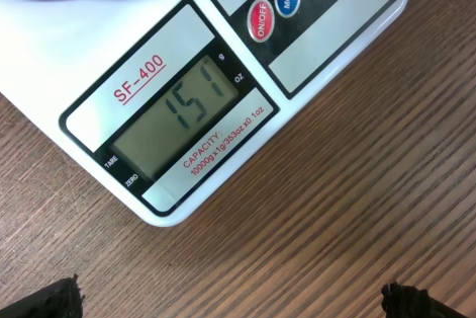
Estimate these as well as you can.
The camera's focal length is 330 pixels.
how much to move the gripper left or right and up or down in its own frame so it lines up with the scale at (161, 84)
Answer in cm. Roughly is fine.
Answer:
left: 3 centimetres, up: 5 centimetres
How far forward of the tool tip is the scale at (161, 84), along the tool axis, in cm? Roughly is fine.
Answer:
6 centimetres
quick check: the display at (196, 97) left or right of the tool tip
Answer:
left
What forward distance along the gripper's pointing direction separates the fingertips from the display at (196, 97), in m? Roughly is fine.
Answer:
0.06 metres
